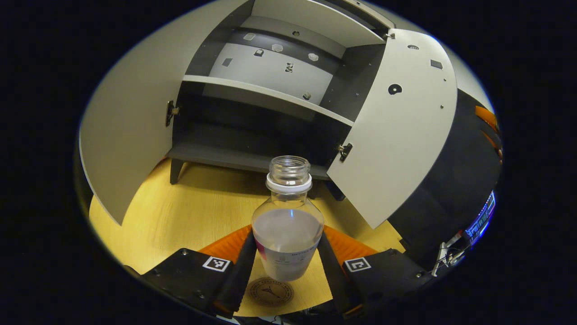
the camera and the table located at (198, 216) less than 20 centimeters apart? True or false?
False.
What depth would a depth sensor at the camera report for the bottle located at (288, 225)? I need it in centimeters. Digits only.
9.7
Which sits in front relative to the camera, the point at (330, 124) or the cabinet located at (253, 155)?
cabinet located at (253, 155)
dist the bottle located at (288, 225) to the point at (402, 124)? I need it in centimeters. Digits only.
29.1
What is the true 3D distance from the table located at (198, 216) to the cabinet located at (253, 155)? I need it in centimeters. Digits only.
20.9
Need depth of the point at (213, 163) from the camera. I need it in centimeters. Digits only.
27.2
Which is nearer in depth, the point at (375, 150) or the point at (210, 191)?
point at (375, 150)
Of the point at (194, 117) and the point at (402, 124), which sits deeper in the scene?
point at (194, 117)
